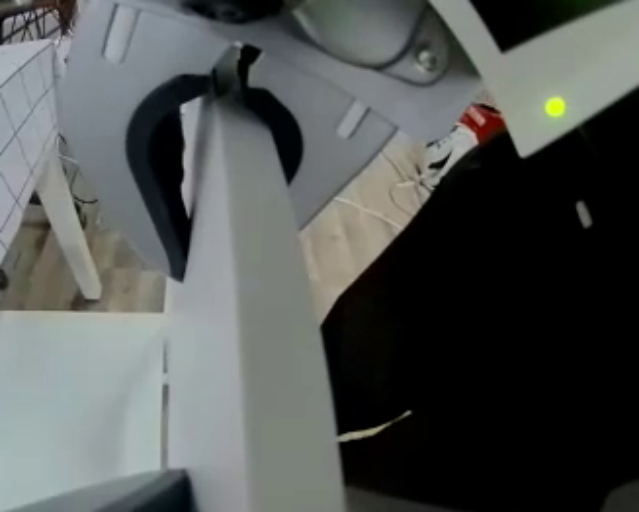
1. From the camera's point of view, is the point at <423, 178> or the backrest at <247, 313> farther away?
the point at <423, 178>
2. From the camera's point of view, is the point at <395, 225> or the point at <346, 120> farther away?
the point at <395, 225>
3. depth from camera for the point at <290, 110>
8.6 centimeters
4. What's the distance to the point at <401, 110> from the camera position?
8.8 centimeters
